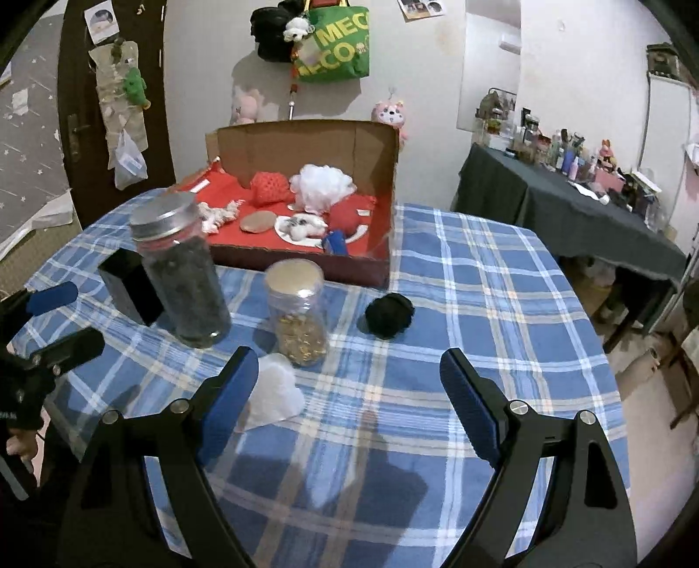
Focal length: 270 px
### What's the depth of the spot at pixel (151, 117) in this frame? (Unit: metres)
1.113 metres from the camera.

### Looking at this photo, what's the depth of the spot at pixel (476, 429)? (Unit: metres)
Roughly 0.070 metres from the viewpoint.

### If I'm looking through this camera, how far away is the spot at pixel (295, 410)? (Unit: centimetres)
Somewhere near 17.3 centimetres.

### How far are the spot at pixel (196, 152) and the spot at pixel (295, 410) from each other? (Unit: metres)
roughly 1.784 metres

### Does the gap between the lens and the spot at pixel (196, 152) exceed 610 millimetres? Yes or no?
Yes

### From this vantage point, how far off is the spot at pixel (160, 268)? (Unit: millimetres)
157 millimetres, roughly.

